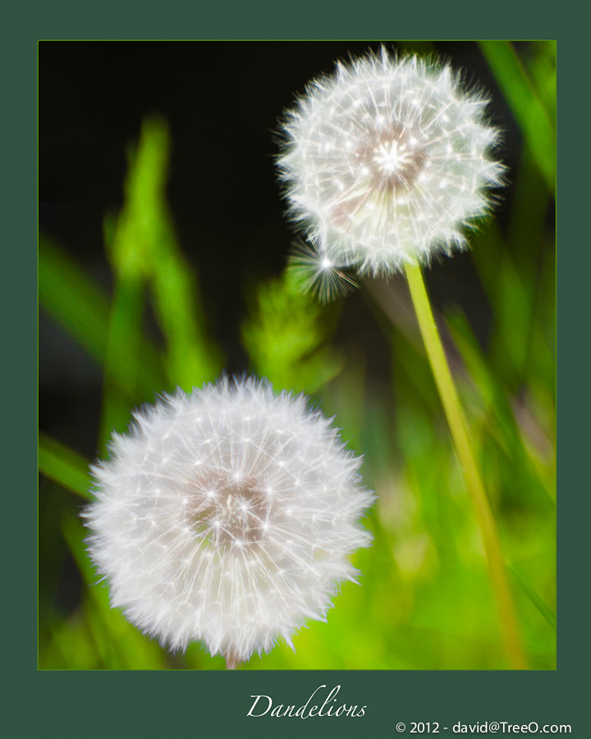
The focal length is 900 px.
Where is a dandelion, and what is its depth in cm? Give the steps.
Location: (396, 210)
Edges: (361, 57), (514, 663)
Span in pixels = sqrt((514 - 361)^2 + (663 - 57)^2) = 625 px
Actual span ≈ 11.6 cm
Distance from the camera = focal length * actual span / span in pixels = 900 * 11.6 / 625 = 16.7 cm
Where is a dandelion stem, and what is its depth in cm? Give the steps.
Location: (468, 464)
Edges: (409, 263), (524, 667)
Span in pixels = sqrt((524 - 409)^2 + (667 - 263)^2) = 420 px
Actual span ≈ 7.9 cm
Distance from the camera = focal length * actual span / span in pixels = 900 * 7.9 / 420 = 16.9 cm
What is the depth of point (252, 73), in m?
0.171
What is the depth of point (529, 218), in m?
0.172
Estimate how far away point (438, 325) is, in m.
0.170
